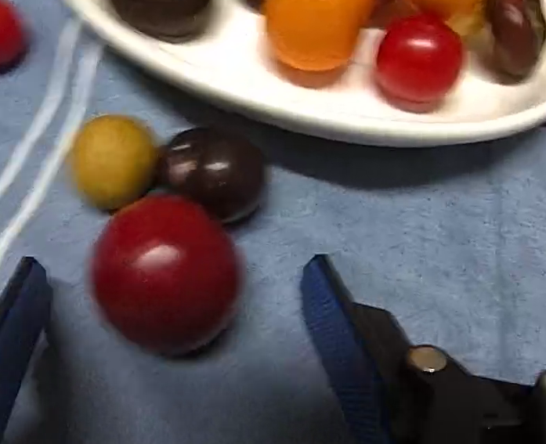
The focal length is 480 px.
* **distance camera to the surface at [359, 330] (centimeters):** 9.3
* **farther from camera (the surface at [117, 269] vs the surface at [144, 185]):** surface at [144, 185]
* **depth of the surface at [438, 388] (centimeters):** 7.7
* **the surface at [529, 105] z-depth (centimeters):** 14.6
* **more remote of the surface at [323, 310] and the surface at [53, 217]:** surface at [53, 217]
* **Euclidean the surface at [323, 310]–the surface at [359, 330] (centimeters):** 1.8
